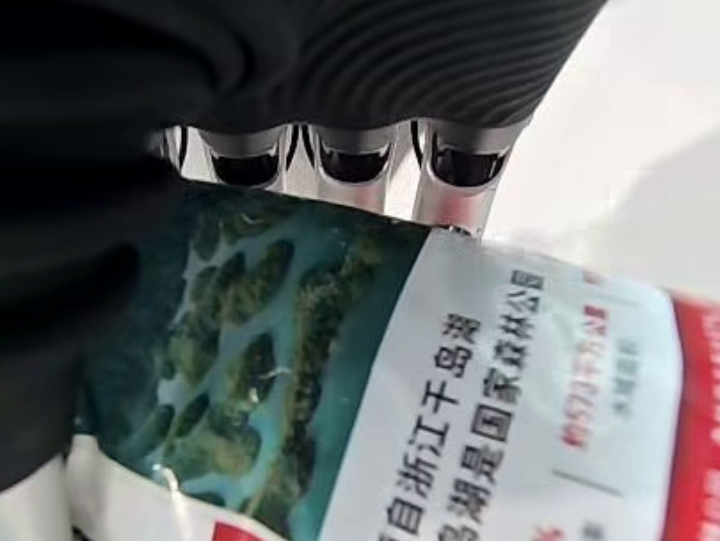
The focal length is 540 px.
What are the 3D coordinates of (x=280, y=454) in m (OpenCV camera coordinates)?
(-0.010, 0.024, 0.068)

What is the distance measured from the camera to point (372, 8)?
0.061 m

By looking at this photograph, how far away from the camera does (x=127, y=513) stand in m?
0.071

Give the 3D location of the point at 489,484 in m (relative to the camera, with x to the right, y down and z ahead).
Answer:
(0.015, 0.026, 0.064)

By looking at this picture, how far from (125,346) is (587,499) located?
2.54 inches

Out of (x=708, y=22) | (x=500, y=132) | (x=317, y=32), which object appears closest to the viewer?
(x=317, y=32)

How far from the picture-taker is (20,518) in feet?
0.205

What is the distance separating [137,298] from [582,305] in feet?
0.212

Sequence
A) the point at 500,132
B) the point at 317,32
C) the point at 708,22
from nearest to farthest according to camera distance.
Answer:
the point at 317,32, the point at 500,132, the point at 708,22

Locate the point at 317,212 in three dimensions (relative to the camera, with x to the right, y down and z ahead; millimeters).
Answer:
(-7, -9, 88)

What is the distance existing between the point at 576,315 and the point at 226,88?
0.177ft

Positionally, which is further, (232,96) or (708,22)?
(708,22)

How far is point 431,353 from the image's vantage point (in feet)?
0.237

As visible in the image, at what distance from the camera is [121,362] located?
0.252 ft

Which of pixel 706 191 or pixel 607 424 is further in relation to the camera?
pixel 706 191

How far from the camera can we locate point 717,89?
19.9 cm

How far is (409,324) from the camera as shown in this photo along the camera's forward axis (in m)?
0.075

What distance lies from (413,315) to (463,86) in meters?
0.033

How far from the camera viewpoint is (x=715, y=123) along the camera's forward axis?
7.86 inches

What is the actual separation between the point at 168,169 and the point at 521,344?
0.049 metres

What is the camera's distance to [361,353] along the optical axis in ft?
0.238

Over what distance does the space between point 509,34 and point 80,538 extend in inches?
3.62
